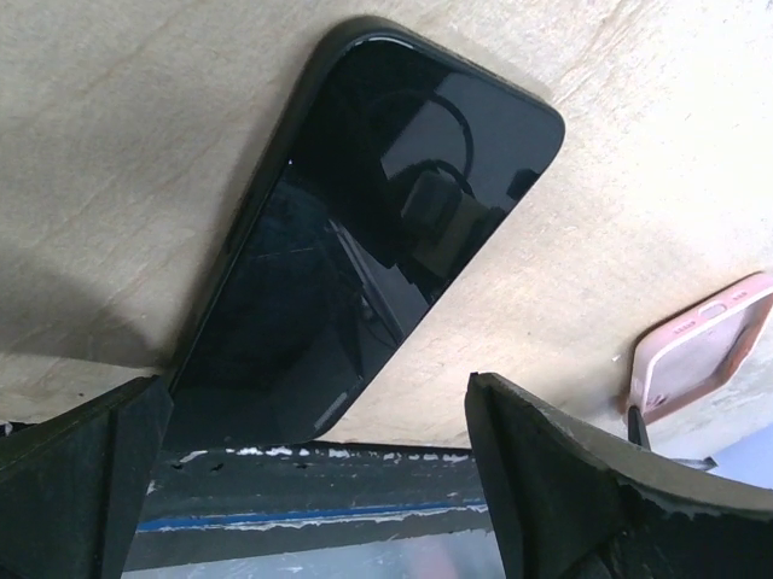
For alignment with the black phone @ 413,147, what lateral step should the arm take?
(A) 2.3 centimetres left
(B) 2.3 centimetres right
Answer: B
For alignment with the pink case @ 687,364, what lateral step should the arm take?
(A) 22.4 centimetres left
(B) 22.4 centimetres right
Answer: B
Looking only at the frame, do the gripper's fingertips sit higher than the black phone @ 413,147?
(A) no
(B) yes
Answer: A
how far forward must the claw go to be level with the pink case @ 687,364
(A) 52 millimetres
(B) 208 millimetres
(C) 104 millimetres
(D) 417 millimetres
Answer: C
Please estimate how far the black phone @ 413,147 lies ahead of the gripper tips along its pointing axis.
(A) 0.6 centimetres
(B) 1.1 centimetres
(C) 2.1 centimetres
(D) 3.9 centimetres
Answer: C
